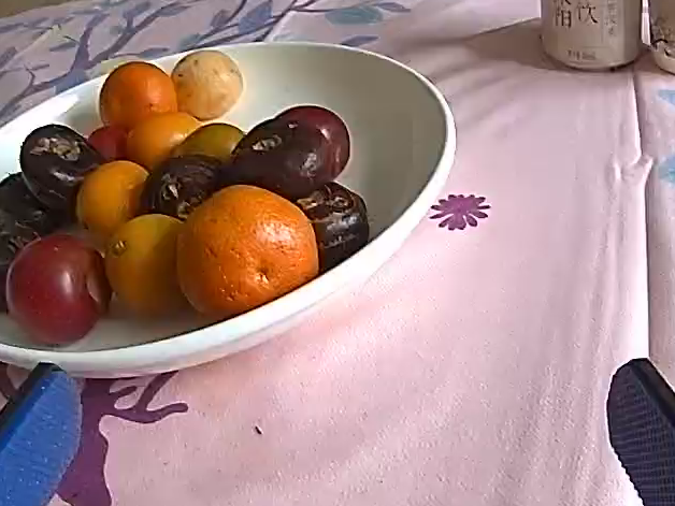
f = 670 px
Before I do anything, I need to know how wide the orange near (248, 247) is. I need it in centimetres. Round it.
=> approximately 4 centimeters
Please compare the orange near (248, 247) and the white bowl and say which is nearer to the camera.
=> the orange
